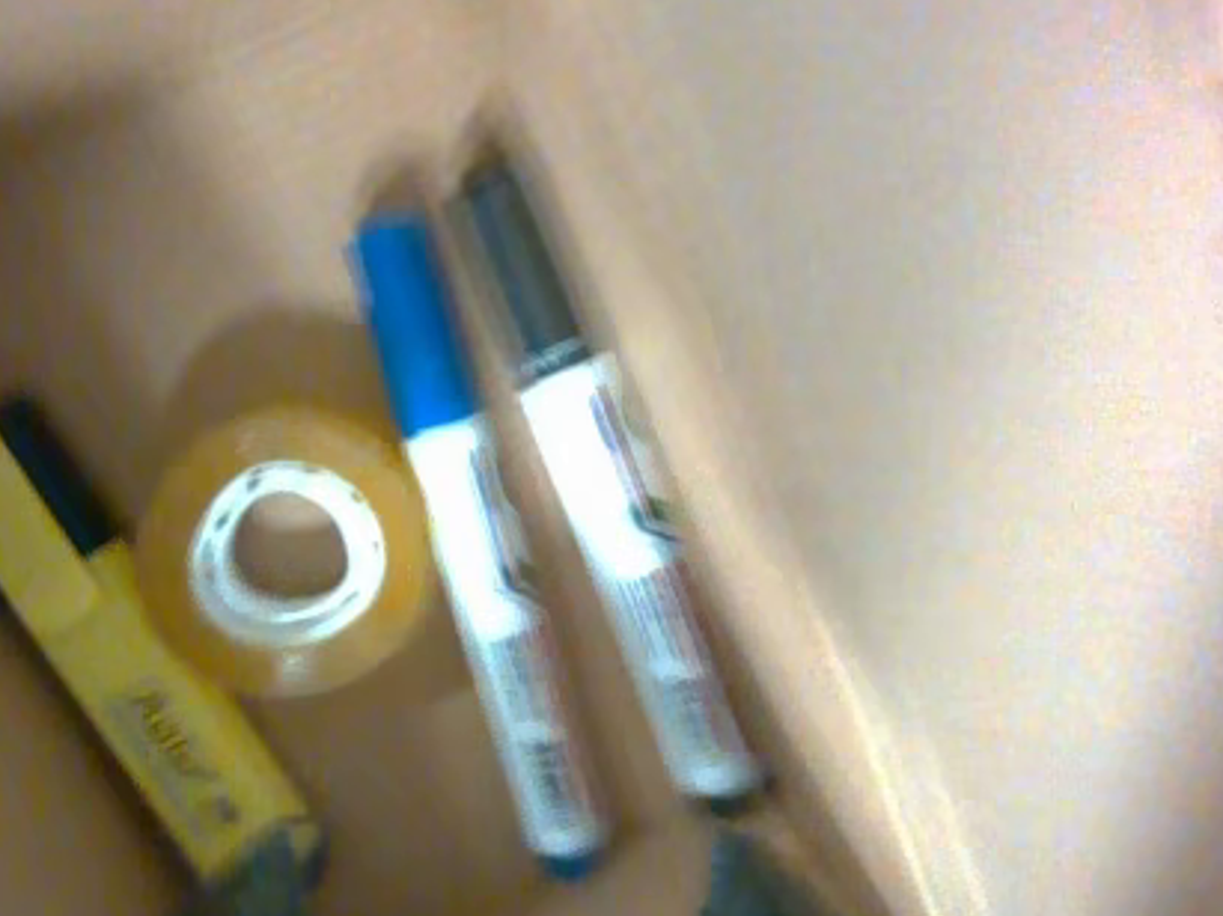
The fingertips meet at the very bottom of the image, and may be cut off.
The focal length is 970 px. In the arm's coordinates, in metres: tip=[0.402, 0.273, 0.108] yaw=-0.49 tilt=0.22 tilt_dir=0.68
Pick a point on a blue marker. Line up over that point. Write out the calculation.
Blue marker: pixel (459, 572)
Where the gripper would land: (471, 589)
Error right in the picture ~ -0.003 m
Error up in the picture ~ 0.003 m
Picture right, in the arm's axes = (cos(yaw), sin(yaw)) = (cos(-0.49), sin(-0.49)) = (0.882, -0.471)
Picture up, in the arm's axes = (-sin(yaw), cos(yaw)) = (0.471, 0.882)
Move = error right * picture right + error up * picture up = -0.003 * (0.882, -0.471) + 0.003 * (0.471, 0.882) = (-0.001, 0.004) m
Goal = tip + move = (0.402, 0.273) + (-0.001, 0.004) = (0.401, 0.277) m
Distance to move = sqrt((-0.001)**2 + 0.004**2) = 0.004 m
Already lined up (within 0.02 m)? 0.004 < 0.02, so yes
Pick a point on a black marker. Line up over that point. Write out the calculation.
Black marker: pixel (593, 513)
Where the gripper would land: (471, 589)
Error right in the picture ~ 0.025 m
Error up in the picture ~ 0.013 m
Picture right, in the arm's axes = (cos(yaw), sin(yaw)) = (cos(-0.49), sin(-0.49)) = (0.882, -0.471)
Picture up, in the arm's axes = (-sin(yaw), cos(yaw)) = (0.471, 0.882)
Move = error right * picture right + error up * picture up = 0.025 * (0.882, -0.471) + 0.013 * (0.471, 0.882) = (0.028, 0.000) m
Goal = tip + move = (0.402, 0.273) + (0.028, 0.000) = (0.430, 0.273) m
Distance to move = sqrt(0.028**2 + 0.000**2) = 0.028 m
Already lined up (within 0.02 m)? 0.028 >= 0.02, so no
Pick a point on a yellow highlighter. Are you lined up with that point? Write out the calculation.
Yellow highlighter: pixel (105, 661)
Where the gripper would land: (471, 589)
Error right in the picture ~ -0.072 m
Error up in the picture ~ -0.014 m
Picture right, in the arm's axes = (cos(yaw), sin(yaw)) = (cos(-0.49), sin(-0.49)) = (0.882, -0.471)
Picture up, in the arm's axes = (-sin(yaw), cos(yaw)) = (0.471, 0.882)
Move = error right * picture right + error up * picture up = -0.072 * (0.882, -0.471) + (-0.014) * (0.471, 0.882) = (-0.070, 0.022) m
Goal = tip + move = (0.402, 0.273) + (-0.070, 0.022) = (0.332, 0.295) m
Distance to move = sqrt((-0.070)**2 + 0.022**2) = 0.073 m
Lined up (within 0.02 m)? 0.073 >= 0.02, so no
